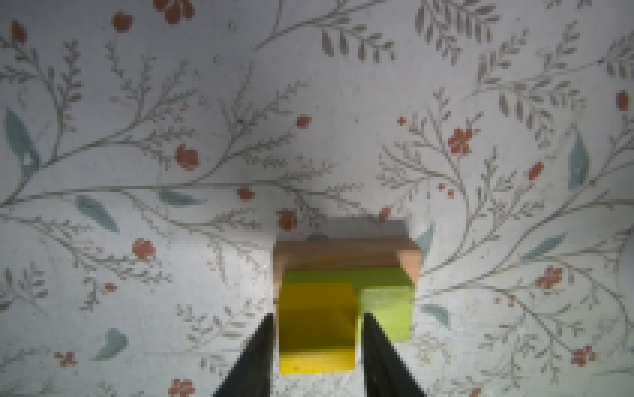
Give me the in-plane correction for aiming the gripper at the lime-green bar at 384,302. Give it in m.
Right by 0.031 meters and up by 0.003 meters
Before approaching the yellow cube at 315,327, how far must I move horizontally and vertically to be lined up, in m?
Right by 0.000 meters and up by 0.009 meters
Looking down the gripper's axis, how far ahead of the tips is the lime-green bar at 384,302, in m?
0.009 meters
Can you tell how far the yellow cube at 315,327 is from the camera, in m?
0.085 meters
